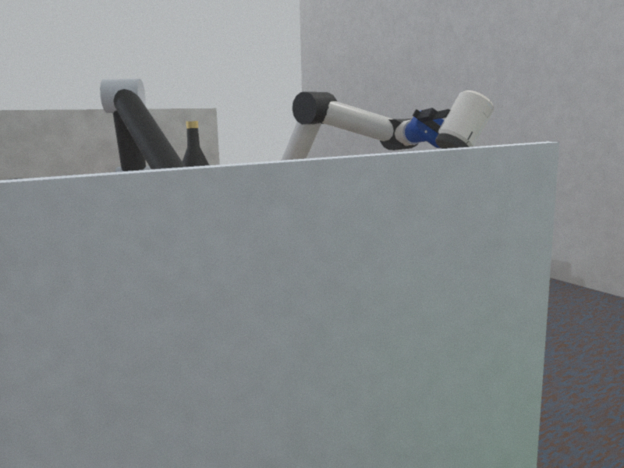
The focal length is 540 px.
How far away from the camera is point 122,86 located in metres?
1.017

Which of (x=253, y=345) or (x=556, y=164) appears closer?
(x=253, y=345)

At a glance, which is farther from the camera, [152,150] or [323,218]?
[152,150]

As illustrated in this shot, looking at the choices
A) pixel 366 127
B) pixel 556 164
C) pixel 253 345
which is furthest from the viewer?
pixel 366 127

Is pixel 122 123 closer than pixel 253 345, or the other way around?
pixel 253 345

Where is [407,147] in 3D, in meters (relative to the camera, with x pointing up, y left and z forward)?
(0.199, -0.219, 1.247)

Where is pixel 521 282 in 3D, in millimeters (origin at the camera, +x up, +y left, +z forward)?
(-72, -310, 805)

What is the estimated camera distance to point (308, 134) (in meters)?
1.209

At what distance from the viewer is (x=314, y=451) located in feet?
2.064

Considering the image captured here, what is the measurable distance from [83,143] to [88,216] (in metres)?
1.227

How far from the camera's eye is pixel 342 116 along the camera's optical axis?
119.2 cm

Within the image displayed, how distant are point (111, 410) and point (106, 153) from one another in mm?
1251

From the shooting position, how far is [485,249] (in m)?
0.746

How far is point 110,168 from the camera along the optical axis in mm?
1608

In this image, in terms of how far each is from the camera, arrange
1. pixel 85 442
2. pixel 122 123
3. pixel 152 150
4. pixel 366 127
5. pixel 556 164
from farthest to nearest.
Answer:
1. pixel 366 127
2. pixel 122 123
3. pixel 152 150
4. pixel 556 164
5. pixel 85 442

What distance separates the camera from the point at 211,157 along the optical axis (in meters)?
1.781

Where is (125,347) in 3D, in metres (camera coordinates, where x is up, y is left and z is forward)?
(-0.101, 0.165, 0.484)

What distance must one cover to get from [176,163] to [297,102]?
16.91 inches

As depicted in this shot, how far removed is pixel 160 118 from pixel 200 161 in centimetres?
39.1

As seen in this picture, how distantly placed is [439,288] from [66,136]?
4.052 feet

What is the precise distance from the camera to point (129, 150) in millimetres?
1065

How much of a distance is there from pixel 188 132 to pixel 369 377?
0.909 metres

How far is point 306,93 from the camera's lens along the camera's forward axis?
1164 mm
